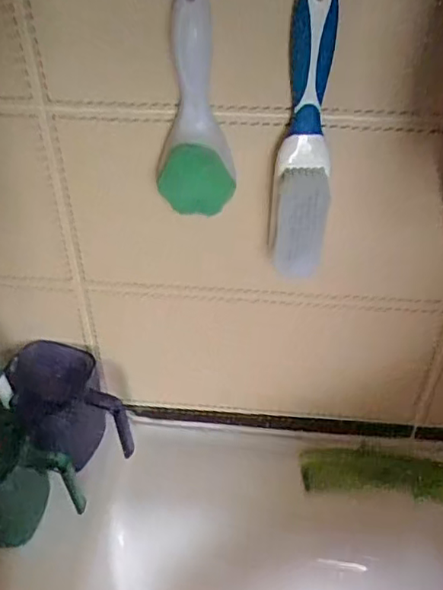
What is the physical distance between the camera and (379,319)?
48.8cm

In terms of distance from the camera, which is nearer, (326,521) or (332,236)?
(332,236)

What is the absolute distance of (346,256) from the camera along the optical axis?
0.462 metres

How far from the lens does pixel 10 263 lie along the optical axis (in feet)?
1.637

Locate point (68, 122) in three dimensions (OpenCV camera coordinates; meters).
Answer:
(-0.103, -0.116, 0.411)

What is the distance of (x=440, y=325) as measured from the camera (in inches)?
19.16

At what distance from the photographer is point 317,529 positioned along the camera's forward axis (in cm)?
56.0

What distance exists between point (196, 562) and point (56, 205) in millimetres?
338

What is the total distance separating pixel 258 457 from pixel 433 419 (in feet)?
0.549

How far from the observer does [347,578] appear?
553mm

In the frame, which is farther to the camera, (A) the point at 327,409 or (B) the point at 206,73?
(A) the point at 327,409

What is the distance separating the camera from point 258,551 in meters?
0.555

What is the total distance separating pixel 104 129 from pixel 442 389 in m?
0.356

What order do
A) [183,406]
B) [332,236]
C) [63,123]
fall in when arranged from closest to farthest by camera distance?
[63,123] < [332,236] < [183,406]

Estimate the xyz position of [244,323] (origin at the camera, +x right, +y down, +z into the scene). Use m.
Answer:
(0.019, 0.024, 0.509)

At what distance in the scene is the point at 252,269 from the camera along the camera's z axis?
0.480 m

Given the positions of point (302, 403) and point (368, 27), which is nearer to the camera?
point (368, 27)

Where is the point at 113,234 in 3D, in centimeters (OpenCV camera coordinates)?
(-8.3, -4.7, 46.9)

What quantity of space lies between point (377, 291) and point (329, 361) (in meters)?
0.089

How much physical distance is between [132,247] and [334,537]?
1.065ft

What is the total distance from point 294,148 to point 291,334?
7.30 inches

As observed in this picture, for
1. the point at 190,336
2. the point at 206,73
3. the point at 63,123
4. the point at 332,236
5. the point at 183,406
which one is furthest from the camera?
the point at 183,406

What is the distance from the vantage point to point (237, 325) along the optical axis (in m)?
0.513
